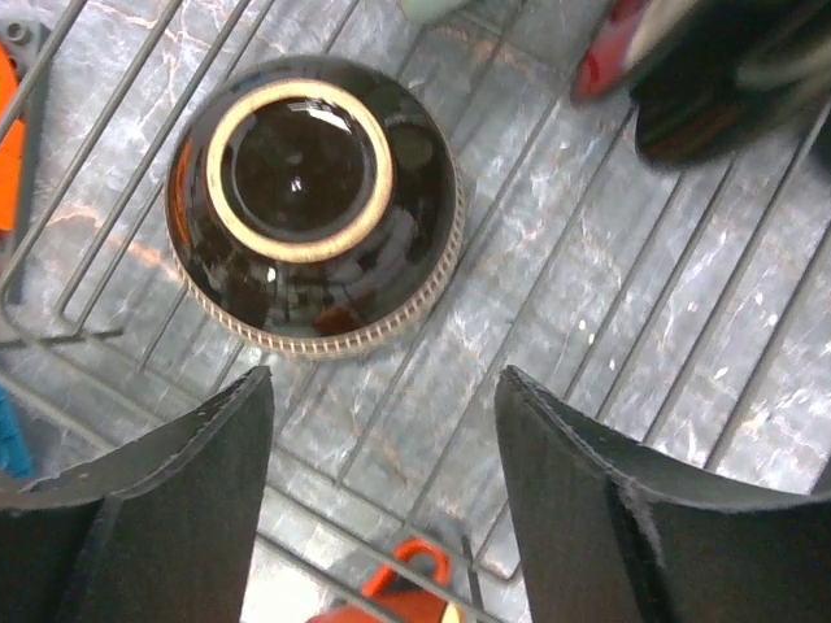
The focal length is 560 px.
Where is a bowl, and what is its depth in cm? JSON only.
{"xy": [314, 207], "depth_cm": 16.0}
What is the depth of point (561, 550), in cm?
9.1
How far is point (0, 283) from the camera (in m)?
0.21
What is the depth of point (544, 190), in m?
0.24
